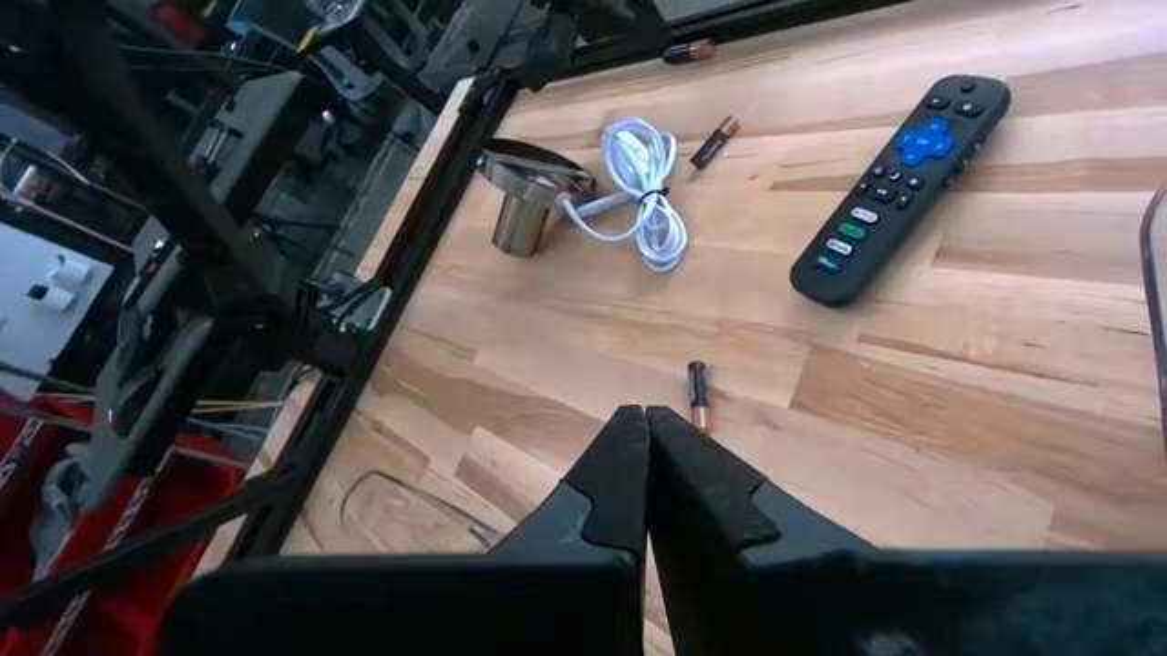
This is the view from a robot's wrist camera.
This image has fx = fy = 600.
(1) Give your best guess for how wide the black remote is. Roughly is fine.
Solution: About 4 cm.
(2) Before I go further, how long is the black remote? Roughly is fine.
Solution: About 14 cm.
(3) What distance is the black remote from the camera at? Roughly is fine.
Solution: About 30 cm.
